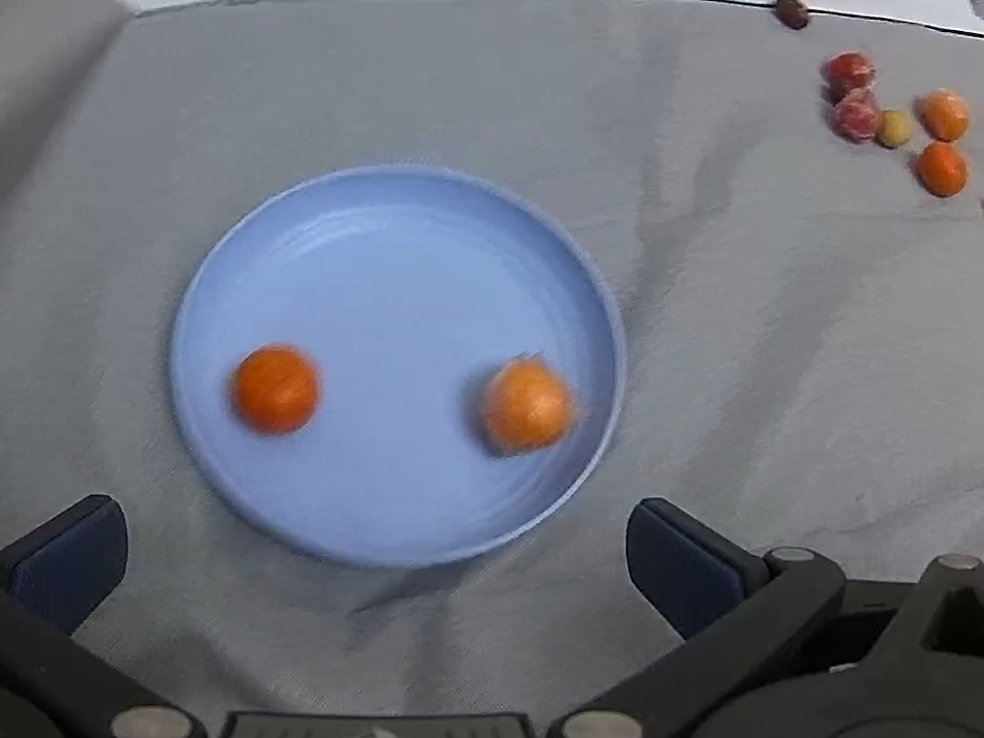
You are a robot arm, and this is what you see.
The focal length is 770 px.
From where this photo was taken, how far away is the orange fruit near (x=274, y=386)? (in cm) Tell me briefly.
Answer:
The range from the camera to the orange fruit near (x=274, y=386) is 32.5 centimeters.
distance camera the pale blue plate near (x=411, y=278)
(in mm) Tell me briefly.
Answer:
The depth of the pale blue plate near (x=411, y=278) is 383 millimeters.
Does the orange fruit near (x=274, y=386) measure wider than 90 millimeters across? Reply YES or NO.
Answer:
NO
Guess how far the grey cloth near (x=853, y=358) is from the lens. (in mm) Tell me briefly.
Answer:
From where the picture was taken, the grey cloth near (x=853, y=358) is about 358 millimeters away.
